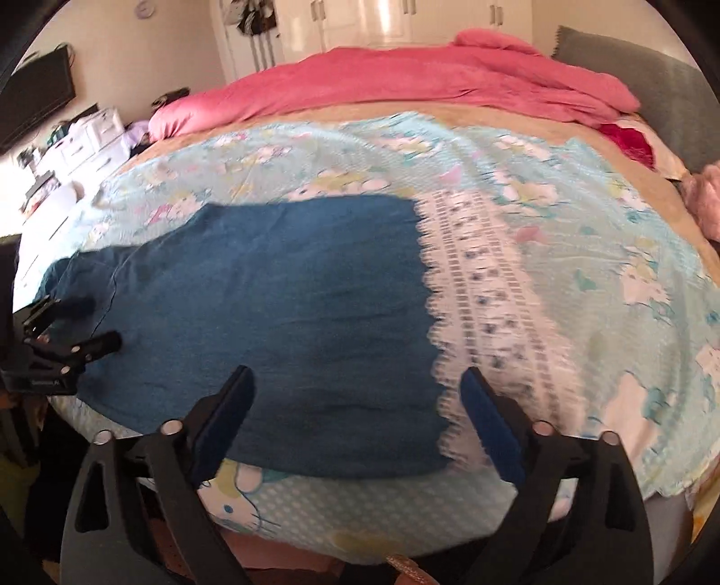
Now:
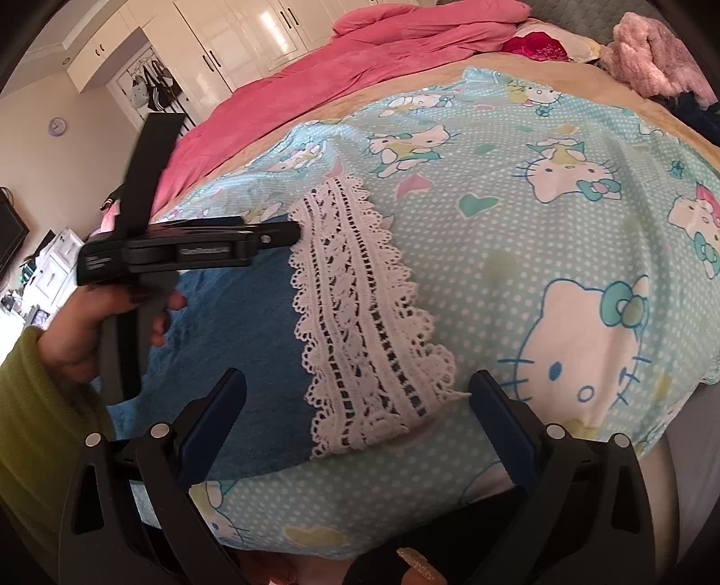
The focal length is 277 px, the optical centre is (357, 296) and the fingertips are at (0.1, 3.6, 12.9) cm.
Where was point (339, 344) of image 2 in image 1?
[485, 367]
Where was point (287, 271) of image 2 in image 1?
[414, 263]
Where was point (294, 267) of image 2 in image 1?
[427, 264]
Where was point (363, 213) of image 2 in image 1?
[504, 244]
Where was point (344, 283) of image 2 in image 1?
[499, 310]
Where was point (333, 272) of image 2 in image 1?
[481, 292]
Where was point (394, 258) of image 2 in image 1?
[537, 304]
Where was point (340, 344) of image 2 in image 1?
[486, 368]
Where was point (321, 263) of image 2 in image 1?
[464, 276]
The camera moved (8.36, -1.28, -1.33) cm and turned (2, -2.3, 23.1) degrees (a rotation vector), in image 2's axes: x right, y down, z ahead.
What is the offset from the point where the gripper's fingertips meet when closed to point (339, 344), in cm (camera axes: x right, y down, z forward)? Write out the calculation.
Same point in image 1: (485, 367)
Lens distortion: too large to triangulate
Estimated depth: about 12.8 cm
Right of the camera = (x - centre x) * depth / focal length = (339 - 357) * 12.8 / 277 = -0.8 cm
Down from the camera = (y - centre y) * depth / focal length = (344 - 296) * 12.8 / 277 = 2.2 cm
Offset = (right, down, depth) - fingertips = (-0.8, 2.2, 12.8) - (0.1, 3.6, 12.9) = (-0.9, -1.4, -0.1) cm
Between the fingers? maybe
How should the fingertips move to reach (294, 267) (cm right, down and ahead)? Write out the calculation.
Same point in image 1: (427, 264)
Lens distortion: small
Corrected for the turn = (427, 264) rotated by (-2, 2.3, -23.1) degrees = (422, 246)
Disparity in x = 422 - 294 = 128 px
Pixels from centre = 422 - 357 = 65 px
Depth = (focal length * move right - pixels from centre * move ahead) / disparity = (277 * 8.36 - 65 * (-1.33)) / 128 = (2315.72 - (-86.45)) / 128 = 2402.17 / 128 = 18.8 cm
Right of the camera = (x - centre x) * depth / focal length = (294 - 357) * 18.8 / 277 = -4.3 cm
Down from the camera = (y - centre y) * depth / focal length = (267 - 296) * 18.8 / 277 = -2.0 cm
Offset = (right, down, depth) - fingertips = (-4.3, -2.0, 18.8) - (0.1, 3.6, 12.9) = (-4.4, -5.6, 5.9) cm
Between the fingers? no
